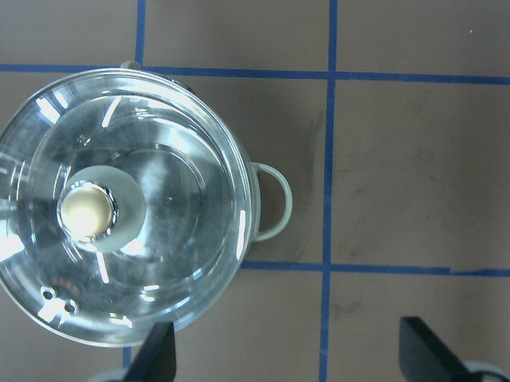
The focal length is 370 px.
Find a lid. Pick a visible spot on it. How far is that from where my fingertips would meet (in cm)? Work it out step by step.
Where the fingertips would meet: pixel (284, 326), depth ≈ 16.0 cm
Lid: pixel (126, 196), depth ≈ 28.0 cm
Forward = object depth - fingertip depth = 28.0 - 16.0 = 12.0 cm
Right of the fingertips ≈ -11.2 cm
Down from the fingertips ≈ -5.4 cm
Total distance = sqrt(forward^2 + right^2 + down^2) = sqrt(12.0^2 + (-11.2)^2 + (-5.4)^2) = 17.3 cm
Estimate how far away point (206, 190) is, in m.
0.377
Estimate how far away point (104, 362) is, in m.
0.457
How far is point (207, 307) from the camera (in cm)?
31.5
